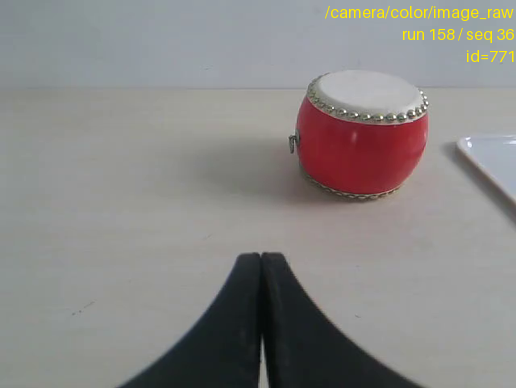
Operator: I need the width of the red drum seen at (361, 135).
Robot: roughly 13.4 cm
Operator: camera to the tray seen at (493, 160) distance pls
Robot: roughly 49.8 cm
